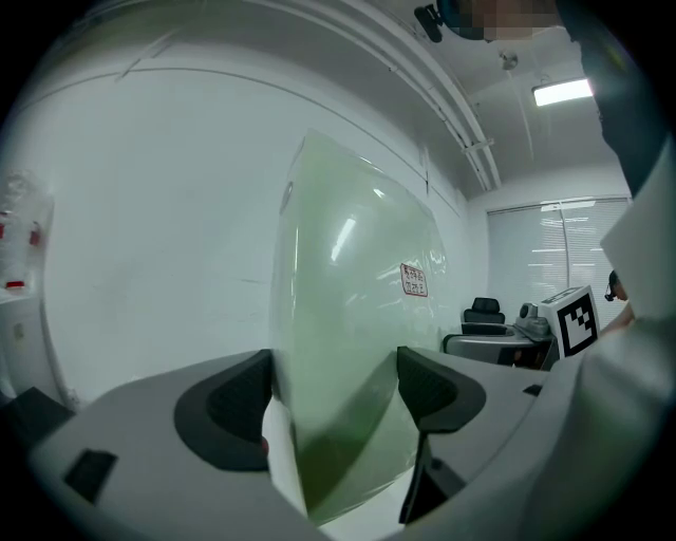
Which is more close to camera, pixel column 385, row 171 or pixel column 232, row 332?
pixel column 232, row 332
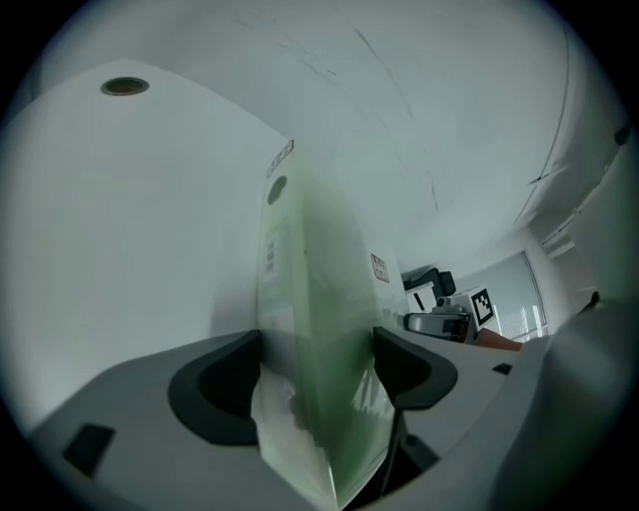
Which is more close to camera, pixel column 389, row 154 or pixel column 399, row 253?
pixel column 389, row 154
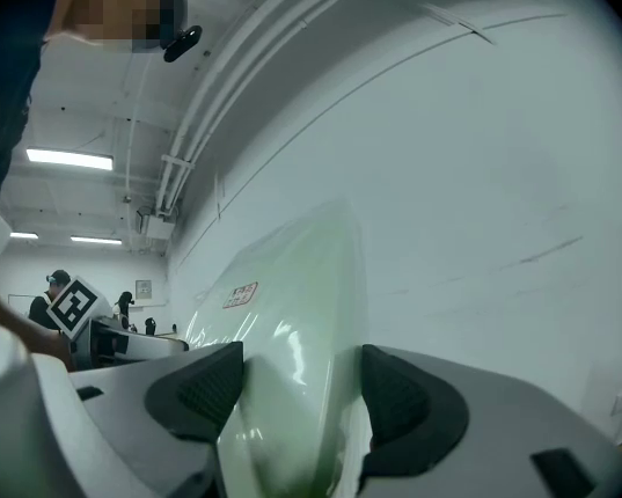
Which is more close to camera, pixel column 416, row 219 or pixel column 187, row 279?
pixel column 416, row 219
